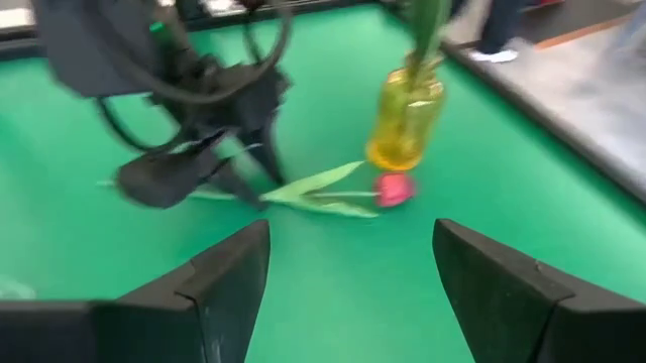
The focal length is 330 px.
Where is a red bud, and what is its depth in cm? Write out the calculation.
Pixel: (394, 189)
Opposite edges: (377, 190), (414, 190)
Apparent span = 414 - 377 = 37 px
Real span ≈ 3.9 cm
Depth = focal length × real span / apparent span = 330 × 3.9 / 37 = 34.8 cm
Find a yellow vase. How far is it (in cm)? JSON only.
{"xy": [404, 121], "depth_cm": 33.0}
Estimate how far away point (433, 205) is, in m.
0.353
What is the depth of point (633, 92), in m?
2.047
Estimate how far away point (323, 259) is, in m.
0.307
